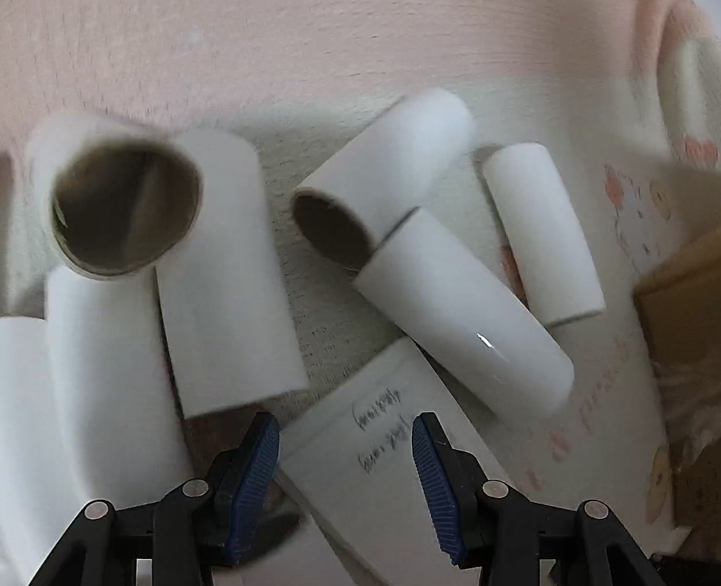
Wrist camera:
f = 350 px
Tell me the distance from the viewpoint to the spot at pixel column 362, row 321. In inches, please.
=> 6.4
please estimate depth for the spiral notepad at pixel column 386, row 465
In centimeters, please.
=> 14.5
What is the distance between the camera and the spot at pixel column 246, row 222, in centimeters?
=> 12.5
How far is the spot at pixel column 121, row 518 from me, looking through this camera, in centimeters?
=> 5.5
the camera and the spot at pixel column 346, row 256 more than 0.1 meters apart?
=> yes
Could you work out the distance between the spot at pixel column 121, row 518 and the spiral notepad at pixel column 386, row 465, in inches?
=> 4.6
